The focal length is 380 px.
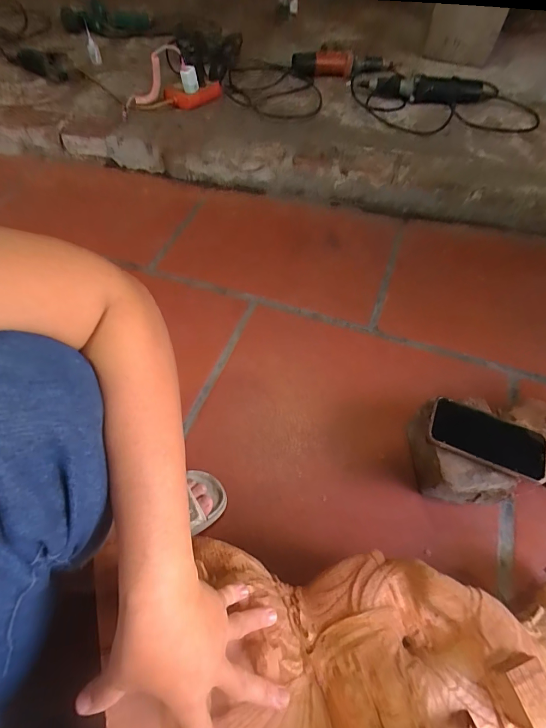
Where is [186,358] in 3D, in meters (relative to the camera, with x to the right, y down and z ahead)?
(-0.158, -0.010, 0.681)

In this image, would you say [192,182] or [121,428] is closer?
[121,428]

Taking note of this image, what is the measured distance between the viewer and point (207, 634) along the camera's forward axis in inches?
10.36

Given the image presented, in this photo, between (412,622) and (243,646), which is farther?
(412,622)

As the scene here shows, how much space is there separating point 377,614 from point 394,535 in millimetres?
181

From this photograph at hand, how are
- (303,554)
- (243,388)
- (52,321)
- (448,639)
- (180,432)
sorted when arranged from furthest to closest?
(243,388), (303,554), (448,639), (180,432), (52,321)

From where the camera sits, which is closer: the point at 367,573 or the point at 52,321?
the point at 52,321

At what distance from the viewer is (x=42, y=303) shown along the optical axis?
0.672 feet

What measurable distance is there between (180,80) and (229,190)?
34.4cm

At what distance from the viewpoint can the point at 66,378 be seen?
21.0cm

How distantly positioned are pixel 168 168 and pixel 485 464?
990 mm

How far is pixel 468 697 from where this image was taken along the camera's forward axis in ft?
1.123

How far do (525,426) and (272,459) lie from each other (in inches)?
14.80

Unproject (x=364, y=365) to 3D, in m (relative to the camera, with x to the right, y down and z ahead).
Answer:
(0.170, 0.004, 0.697)

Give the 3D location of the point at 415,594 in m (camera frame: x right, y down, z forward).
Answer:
(0.150, 0.242, 0.394)

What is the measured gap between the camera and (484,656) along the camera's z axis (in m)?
0.356

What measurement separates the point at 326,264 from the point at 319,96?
647 mm

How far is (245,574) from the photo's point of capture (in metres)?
0.380

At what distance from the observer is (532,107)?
1.133m

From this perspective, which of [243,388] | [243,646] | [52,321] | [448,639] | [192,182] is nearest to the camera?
[52,321]

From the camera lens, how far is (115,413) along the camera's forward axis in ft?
0.810

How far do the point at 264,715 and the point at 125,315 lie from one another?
1.079 ft

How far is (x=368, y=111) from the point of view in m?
1.122
